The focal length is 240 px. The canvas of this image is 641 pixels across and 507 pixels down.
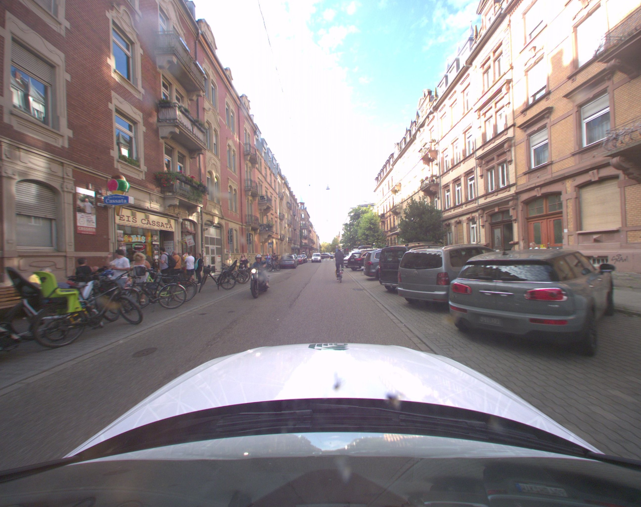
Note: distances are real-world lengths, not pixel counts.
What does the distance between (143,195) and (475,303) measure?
12.9 m

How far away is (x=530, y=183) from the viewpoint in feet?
45.6

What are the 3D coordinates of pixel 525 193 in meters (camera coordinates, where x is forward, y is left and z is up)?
(14.32, -11.95, 3.47)

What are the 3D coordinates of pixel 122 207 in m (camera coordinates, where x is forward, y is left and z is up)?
(8.72, 7.36, 1.60)

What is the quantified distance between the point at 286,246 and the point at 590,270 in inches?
1765

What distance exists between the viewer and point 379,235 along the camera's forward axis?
43800 mm

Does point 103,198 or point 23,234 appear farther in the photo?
point 103,198

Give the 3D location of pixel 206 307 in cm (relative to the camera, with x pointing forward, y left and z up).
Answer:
(707, 350, -162)

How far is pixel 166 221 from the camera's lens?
12110 millimetres

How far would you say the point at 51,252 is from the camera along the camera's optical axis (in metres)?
7.15

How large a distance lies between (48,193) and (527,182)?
21.4 meters

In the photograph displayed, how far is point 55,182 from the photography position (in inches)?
283

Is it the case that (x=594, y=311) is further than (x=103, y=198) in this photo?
No

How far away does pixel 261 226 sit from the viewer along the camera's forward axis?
93.7ft

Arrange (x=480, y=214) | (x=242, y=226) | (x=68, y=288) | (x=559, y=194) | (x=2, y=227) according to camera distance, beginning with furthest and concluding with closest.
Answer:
(x=242, y=226) > (x=480, y=214) > (x=559, y=194) > (x=2, y=227) > (x=68, y=288)

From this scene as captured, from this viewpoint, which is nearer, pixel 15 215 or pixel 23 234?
pixel 15 215

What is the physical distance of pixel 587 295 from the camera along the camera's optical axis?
134 inches

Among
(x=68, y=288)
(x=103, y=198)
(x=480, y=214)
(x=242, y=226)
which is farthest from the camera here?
(x=242, y=226)

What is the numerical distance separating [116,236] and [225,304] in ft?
18.6

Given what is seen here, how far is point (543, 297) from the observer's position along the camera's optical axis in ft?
10.9

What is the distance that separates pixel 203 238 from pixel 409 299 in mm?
13747

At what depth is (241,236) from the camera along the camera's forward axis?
22.6 m

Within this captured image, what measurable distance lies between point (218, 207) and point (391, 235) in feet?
109
